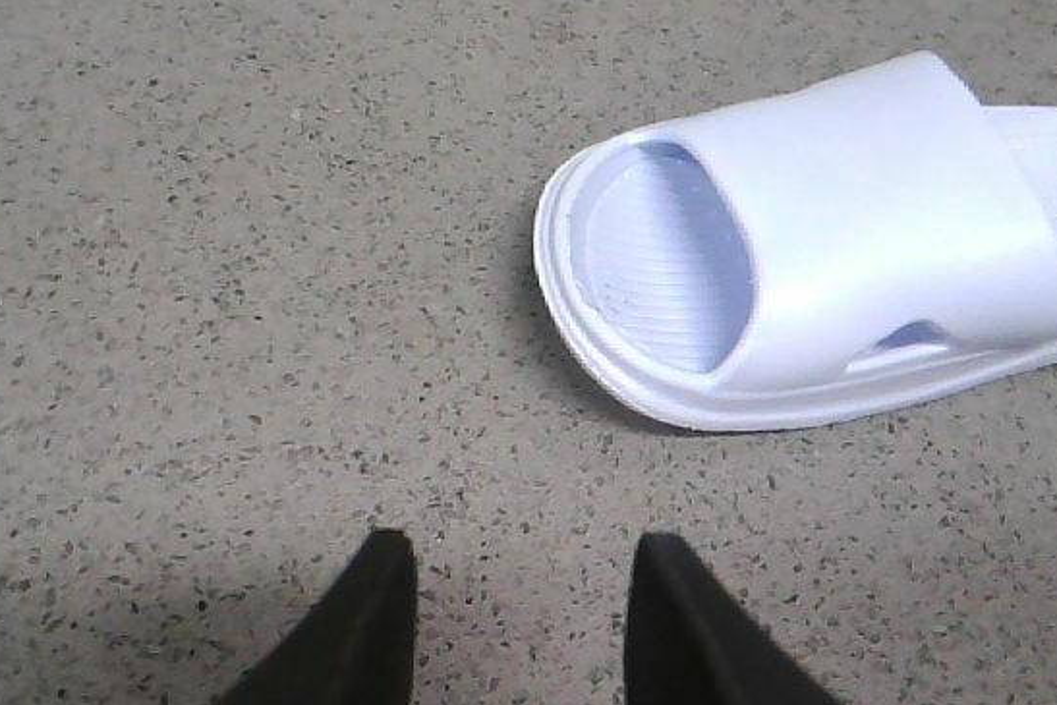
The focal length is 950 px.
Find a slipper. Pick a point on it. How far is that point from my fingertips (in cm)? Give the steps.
Where the fingertips would meet: at (527, 599), depth ≈ 11.6 cm
Slipper: at (866, 242), depth ≈ 24.0 cm
Ahead = object depth - fingertip depth = 24.0 - 11.6 = 12.4 cm
Right of the fingertips ≈ 8.5 cm
Down from the fingertips ≈ -5.5 cm
Straight-line distance = sqrt(ahead^2 + right^2 + down^2) = sqrt(12.4^2 + 8.5^2 + (-5.5)^2) = 16.0 cm
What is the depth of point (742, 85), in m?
0.330
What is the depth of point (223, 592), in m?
0.210
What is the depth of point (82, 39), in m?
0.279
